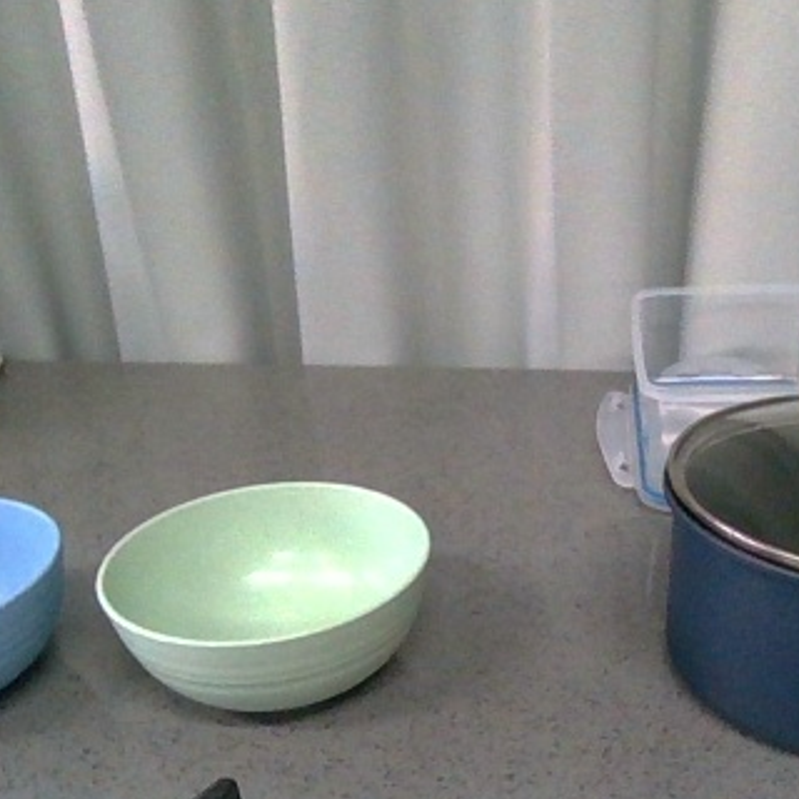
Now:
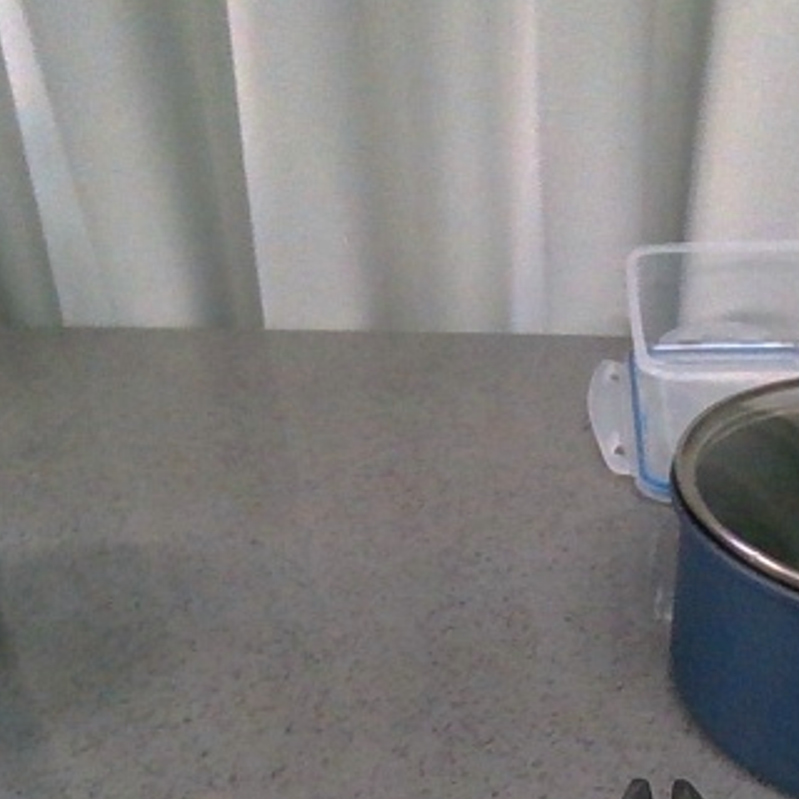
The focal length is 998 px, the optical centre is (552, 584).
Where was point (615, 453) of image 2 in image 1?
[620, 469]
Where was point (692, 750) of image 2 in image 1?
[684, 709]
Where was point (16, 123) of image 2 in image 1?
[87, 182]
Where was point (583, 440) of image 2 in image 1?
[591, 459]
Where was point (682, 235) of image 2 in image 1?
[682, 280]
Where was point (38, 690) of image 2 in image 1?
[122, 660]
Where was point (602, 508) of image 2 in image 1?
[608, 515]
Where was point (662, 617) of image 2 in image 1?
[660, 603]
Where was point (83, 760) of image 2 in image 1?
[165, 714]
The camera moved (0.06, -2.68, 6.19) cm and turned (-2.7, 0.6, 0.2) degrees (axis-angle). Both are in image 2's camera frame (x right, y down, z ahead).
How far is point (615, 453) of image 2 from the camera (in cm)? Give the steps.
Match in image 1: (620, 469)
Lens distortion: small
Without the rotation = (620, 469) rotated by (2.7, -0.6, -0.2) degrees = (609, 421)
Disparity in y = 421 - 453 = -32 px
Pixels from centre = 421 - 584 = -163 px
Depth = (focal length * move down - pixels from centre * move ahead) / disparity = (998 * (-2.68) - (-163) * 6.19) / (-32) = (-2674.64 - (-1008.97)) / (-32) = -1665.67 / (-32) = 52.1 cm
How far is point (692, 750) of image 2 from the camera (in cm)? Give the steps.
Match in image 1: (684, 709)
Lens distortion: small
Without the rotation = (684, 709) rotated by (2.7, -0.6, -0.2) degrees = (673, 661)
Disparity in y = 661 - 750 = -89 px
Pixels from centre = 661 - 584 = 77 px
Depth = (focal length * move down - pixels from centre * move ahead) / disparity = (998 * (-2.68) - 77 * 6.19) / (-89) = (-2674.64 - 476.63) / (-89) = -3151.27 / (-89) = 35.4 cm
